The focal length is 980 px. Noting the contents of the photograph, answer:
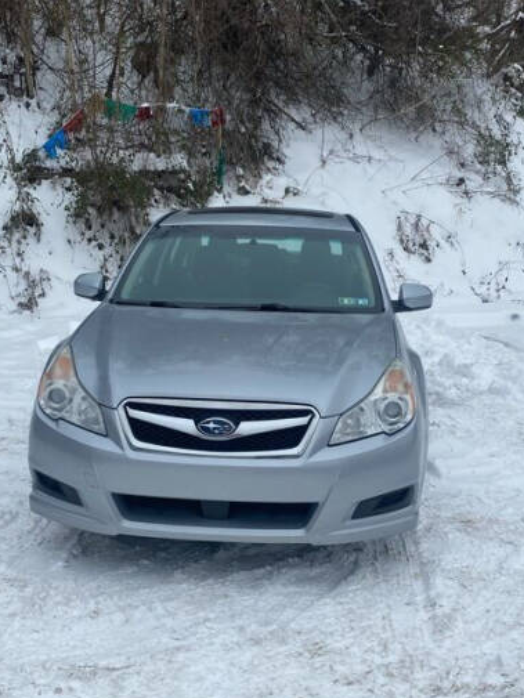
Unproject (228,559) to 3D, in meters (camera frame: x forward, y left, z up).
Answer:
(4.54, 0.16, -0.99)

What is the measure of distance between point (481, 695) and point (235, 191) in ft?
33.7

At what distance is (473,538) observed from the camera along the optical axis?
192 inches

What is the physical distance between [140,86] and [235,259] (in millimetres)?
8156

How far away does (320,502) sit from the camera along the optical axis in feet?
13.4

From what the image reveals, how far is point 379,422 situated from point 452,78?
11846mm

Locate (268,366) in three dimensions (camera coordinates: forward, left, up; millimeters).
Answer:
(4365, -31, -81)

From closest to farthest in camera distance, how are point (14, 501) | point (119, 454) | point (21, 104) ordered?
point (119, 454), point (14, 501), point (21, 104)

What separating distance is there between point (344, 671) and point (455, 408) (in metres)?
3.95

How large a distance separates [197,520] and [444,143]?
475 inches

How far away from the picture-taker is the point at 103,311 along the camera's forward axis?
520cm

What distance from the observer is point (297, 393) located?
166 inches

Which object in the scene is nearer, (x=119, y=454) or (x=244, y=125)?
(x=119, y=454)

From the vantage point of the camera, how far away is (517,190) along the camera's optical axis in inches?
570

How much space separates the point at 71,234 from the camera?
458 inches

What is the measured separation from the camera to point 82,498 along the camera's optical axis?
4.20 metres

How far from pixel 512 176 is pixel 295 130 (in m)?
3.28

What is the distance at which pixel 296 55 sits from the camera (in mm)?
13962

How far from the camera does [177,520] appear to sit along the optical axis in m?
4.15

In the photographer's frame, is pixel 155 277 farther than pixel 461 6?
No

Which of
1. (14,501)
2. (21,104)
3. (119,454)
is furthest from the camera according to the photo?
(21,104)

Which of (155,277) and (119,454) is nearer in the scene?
(119,454)

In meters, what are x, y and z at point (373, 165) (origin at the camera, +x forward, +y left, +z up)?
(14.28, -1.61, 2.63)
